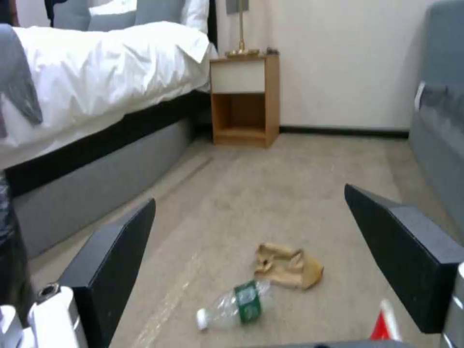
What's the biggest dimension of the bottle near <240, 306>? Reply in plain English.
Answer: I'd guess 17.5 cm.
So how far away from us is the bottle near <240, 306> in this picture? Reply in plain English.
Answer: Depth: 52.6 cm.
